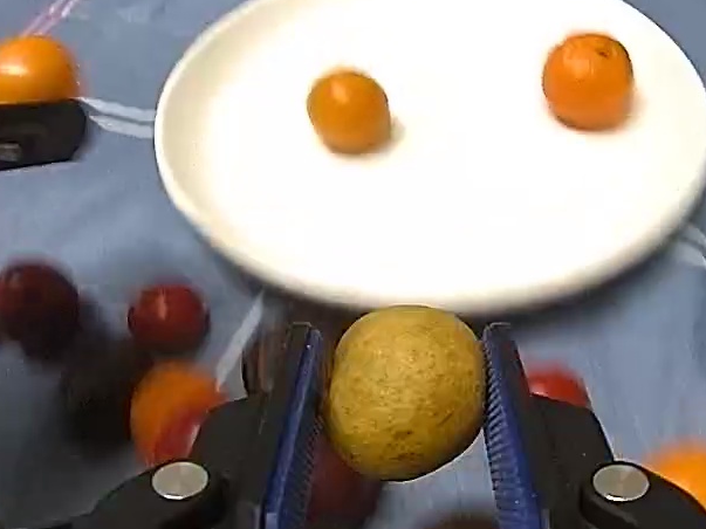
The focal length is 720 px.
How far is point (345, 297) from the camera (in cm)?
24.3
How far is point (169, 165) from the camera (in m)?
0.30
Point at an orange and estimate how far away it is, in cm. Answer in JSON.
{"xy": [589, 67], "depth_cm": 33.1}
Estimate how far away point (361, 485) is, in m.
0.20
